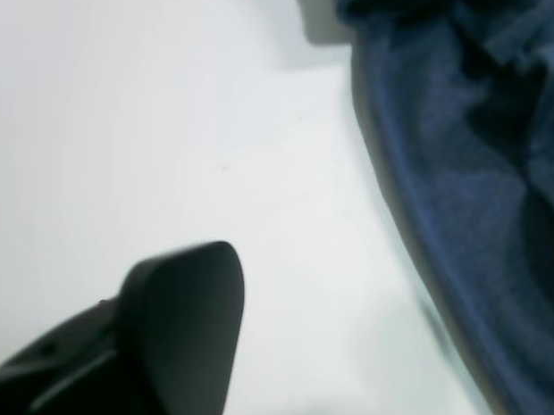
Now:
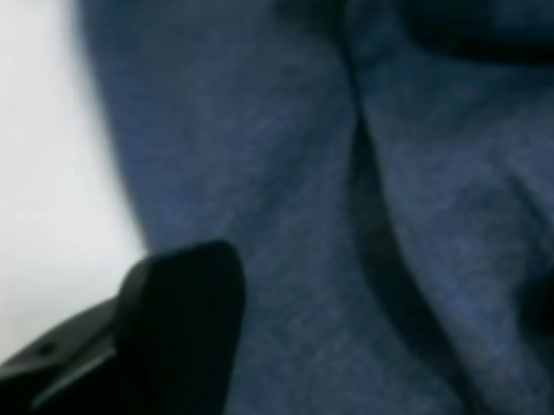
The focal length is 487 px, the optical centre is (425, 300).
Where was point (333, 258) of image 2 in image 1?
[424, 230]
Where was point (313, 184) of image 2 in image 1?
[420, 194]
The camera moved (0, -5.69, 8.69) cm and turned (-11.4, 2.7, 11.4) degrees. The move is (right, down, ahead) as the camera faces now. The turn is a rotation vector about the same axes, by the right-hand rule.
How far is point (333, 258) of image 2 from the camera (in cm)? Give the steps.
Same point in image 1: (424, 230)
Lens distortion: small
Corrected for the turn = (424, 230) rotated by (11.4, -2.7, -11.4) degrees = (376, 131)
Disparity in y = 131 − 258 = -127 px
Pixels from centre = 131 − 300 = -169 px
Depth = (focal length × move down − pixels from centre × move ahead) / disparity = (487 × (-5.69) − (-169) × 8.69) / (-127) = (-2771.03 − (-1468.61)) / (-127) = -1302.42 / (-127) = 10.3 cm
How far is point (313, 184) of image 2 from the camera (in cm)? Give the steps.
Same point in image 1: (420, 194)
Lens distortion: small
Corrected for the turn = (420, 194) rotated by (11.4, -2.7, -11.4) degrees = (364, 92)
Disparity in y = 92 − 184 = -92 px
Pixels from centre = 92 − 300 = -208 px
Depth = (focal length × move down − pixels from centre × move ahead) / disparity = (487 × (-5.69) − (-208) × 8.69) / (-92) = (-2771.03 − (-1807.52)) / (-92) = -963.51 / (-92) = 10.5 cm
